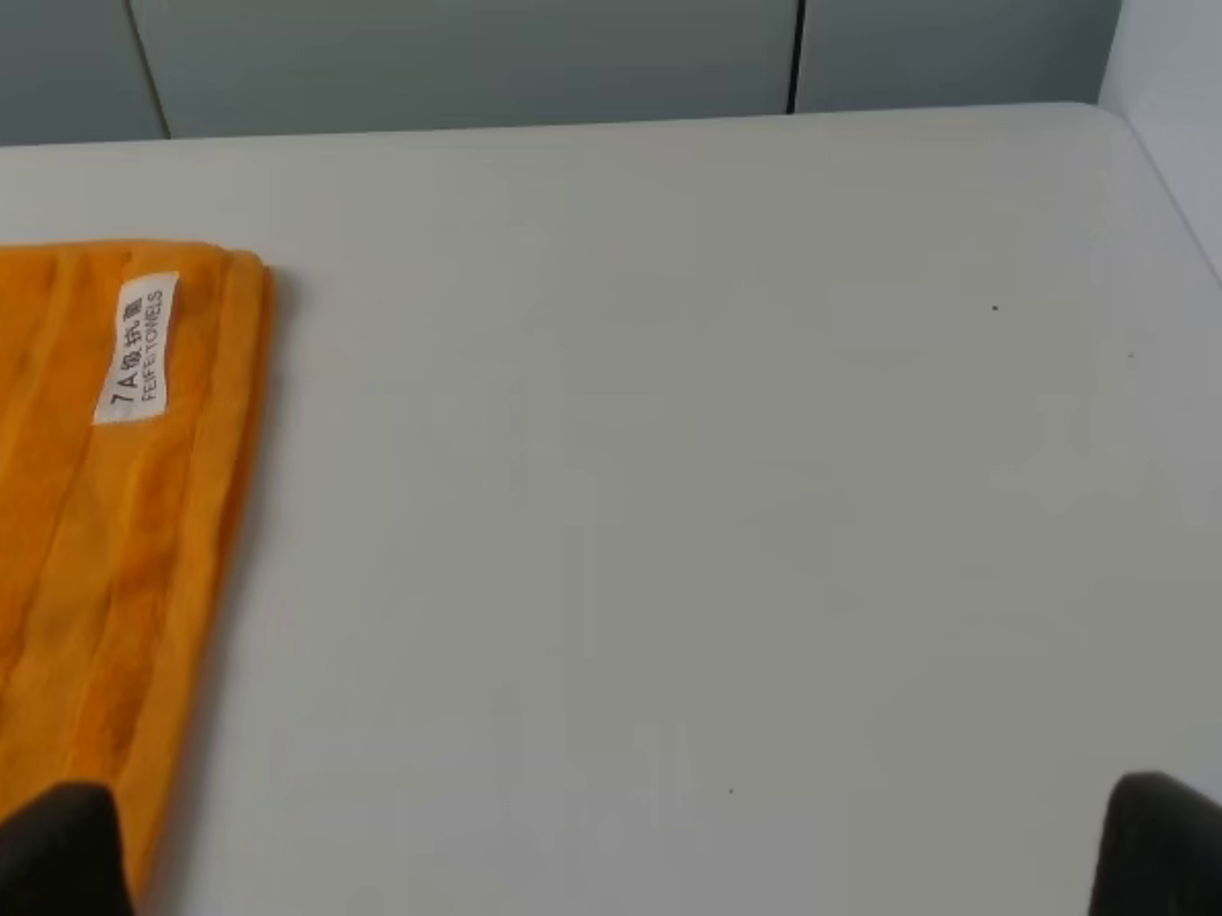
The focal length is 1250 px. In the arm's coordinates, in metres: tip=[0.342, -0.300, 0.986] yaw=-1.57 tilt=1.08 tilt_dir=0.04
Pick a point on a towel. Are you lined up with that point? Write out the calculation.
Towel: pixel (52, 535)
Where the gripper would land if lowered vertically: below the image
Offset right in the image ≈ -0.192 m
Offset up in the image ≈ 0.224 m
Image right, in the arm's axes = (cos(yaw), sin(yaw)) = (cos(-1.57), sin(-1.57)) = (0.001, -1.000)
Image up, in the arm's axes = (-sin(yaw), cos(yaw)) = (1.000, 0.001)
Move = offset right * image right + offset up * image up = -0.192 * (0.001, -1.000) + 0.224 * (1.000, 0.001) = (0.224, 0.192) m
Goal = tip + move = (0.342, -0.300) + (0.224, 0.192) = (0.566, -0.108) m
Distance to move = sqrt(0.224^2 + 0.192^2) = 0.295 m
Lined up (within 0.02 m)? 0.295 >= 0.02, so no
